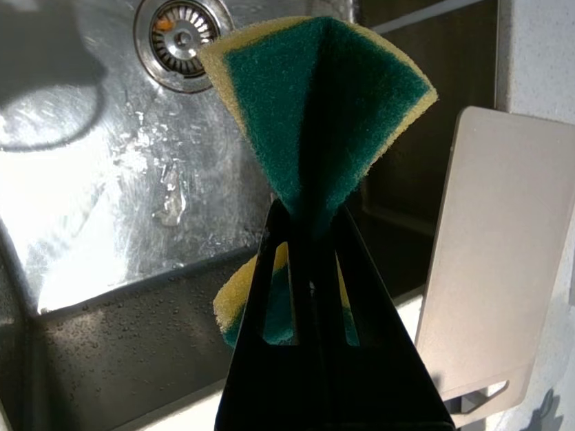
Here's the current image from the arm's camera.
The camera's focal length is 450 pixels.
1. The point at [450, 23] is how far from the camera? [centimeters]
approximately 49.9 cm
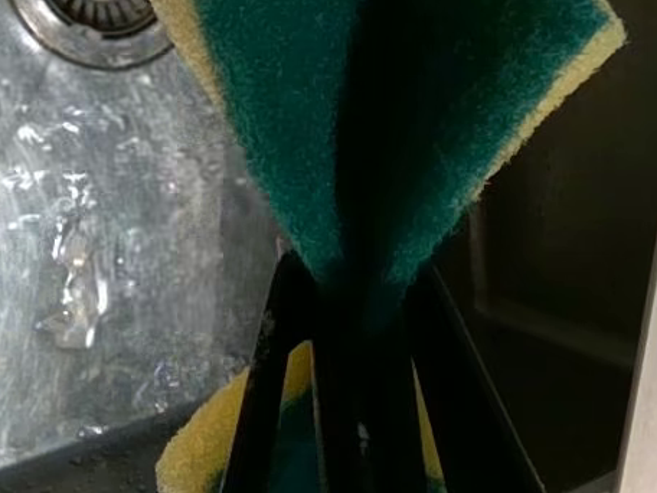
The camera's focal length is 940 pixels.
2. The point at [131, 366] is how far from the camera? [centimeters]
approximately 53.9 cm
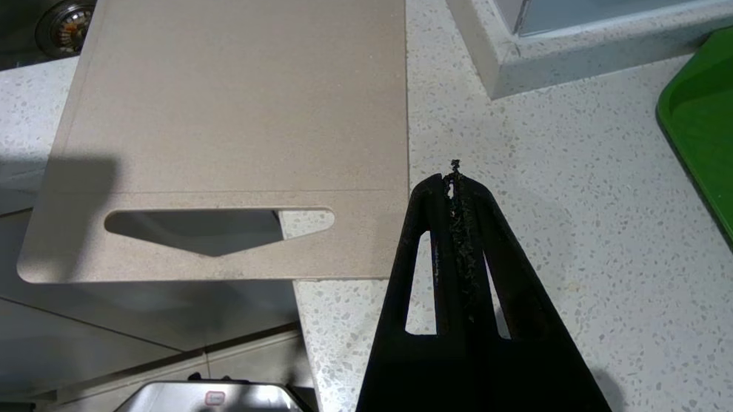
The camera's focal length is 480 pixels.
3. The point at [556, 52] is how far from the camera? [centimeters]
approximately 32.4 cm
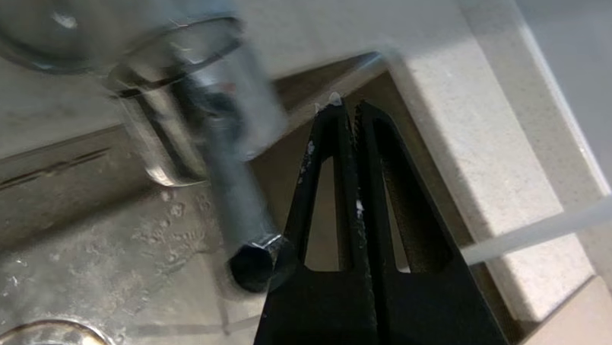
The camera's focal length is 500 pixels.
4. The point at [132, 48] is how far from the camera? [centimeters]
approximately 14.4 cm
